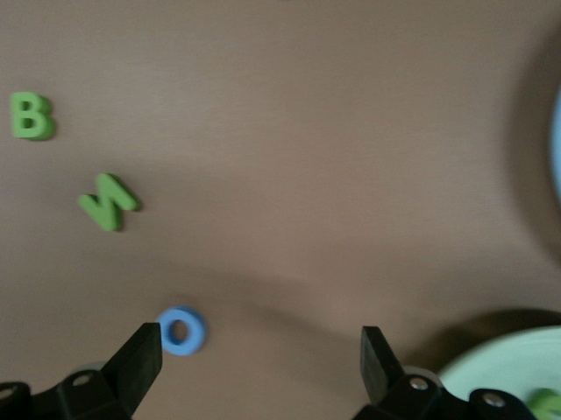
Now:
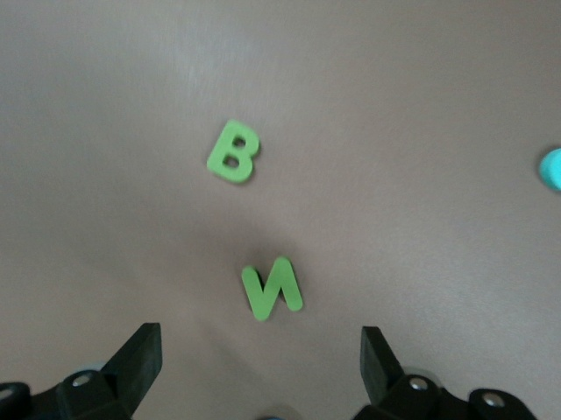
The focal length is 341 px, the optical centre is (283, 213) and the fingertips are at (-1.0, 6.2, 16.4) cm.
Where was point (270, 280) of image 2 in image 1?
[100, 195]
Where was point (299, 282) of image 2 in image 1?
[126, 185]
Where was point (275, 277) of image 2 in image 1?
[102, 191]
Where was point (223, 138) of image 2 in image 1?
[14, 110]
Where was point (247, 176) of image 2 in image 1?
[46, 127]
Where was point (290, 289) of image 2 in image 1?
[117, 193]
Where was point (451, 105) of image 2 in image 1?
out of view
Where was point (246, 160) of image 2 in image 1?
[38, 115]
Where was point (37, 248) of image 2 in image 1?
out of view
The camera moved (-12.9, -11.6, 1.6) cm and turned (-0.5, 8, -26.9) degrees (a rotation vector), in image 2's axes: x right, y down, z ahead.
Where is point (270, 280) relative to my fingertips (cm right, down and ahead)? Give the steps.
Same point in image 1: (100, 195)
Lens distortion: small
Without the rotation = (100, 195) rotated by (0.5, -8, 26.9) degrees = (67, 91)
Disparity in x = 67 - 270 = -203 px
Pixels from centre = 67 - 283 = -216 px
Depth = (focal length * move right - pixels from centre * move ahead) / disparity = (341 * (-12.9) - (-216) * 1.6) / (-203) = (-4398.9 - (-345.6)) / (-203) = -4053.3 / (-203) = 20.0 cm
Right of the camera = (x - centre x) * depth / focal length = (270 - 283) * 20.0 / 341 = -0.8 cm
Down from the camera = (y - centre y) * depth / focal length = (280 - 213) * 20.0 / 341 = 3.9 cm
From the fingertips = (right, down, depth) - fingertips = (-0.8, 3.9, 20.0) - (-1.0, 6.2, 16.4) = (0.2, -2.3, 3.6) cm
Is that point where the fingertips would close? no
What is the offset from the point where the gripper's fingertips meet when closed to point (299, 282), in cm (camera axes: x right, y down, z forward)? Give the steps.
Same point in image 1: (126, 185)
Lens distortion: small
Without the rotation = (126, 185) rotated by (0.5, -8, 26.9) degrees = (99, 95)
Disparity in x = 99 - 299 = -200 px
Pixels from centre = 99 - 283 = -184 px
Depth = (focal length * move right - pixels from centre * move ahead) / disparity = (341 * (-12.9) - (-184) * 1.6) / (-200) = (-4398.9 - (-294.4)) / (-200) = -4104.5 / (-200) = 20.5 cm
Right of the camera = (x - centre x) * depth / focal length = (299 - 283) * 20.5 / 341 = 1.0 cm
Down from the camera = (y - centre y) * depth / focal length = (282 - 213) * 20.5 / 341 = 4.1 cm
From the fingertips = (right, down, depth) - fingertips = (1.0, 4.1, 20.5) - (-1.0, 6.2, 16.4) = (2.0, -2.1, 4.1) cm
Is that point where the fingertips would close? no
